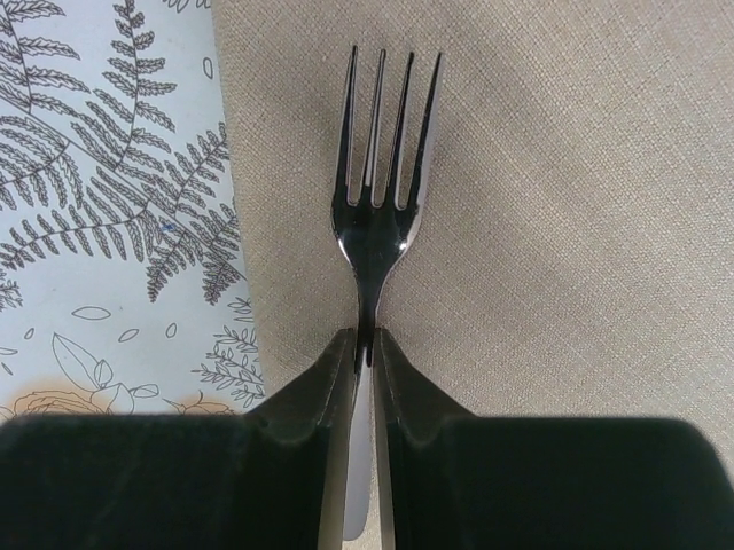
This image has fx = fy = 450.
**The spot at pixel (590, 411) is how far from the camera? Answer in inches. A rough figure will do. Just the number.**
7

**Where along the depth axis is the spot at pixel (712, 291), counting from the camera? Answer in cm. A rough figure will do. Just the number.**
15

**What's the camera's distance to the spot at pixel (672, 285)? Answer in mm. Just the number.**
144

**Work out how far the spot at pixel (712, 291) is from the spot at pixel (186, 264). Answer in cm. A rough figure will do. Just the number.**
17

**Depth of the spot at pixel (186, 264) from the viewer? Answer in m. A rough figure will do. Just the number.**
0.14

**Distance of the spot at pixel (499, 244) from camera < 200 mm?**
Yes.

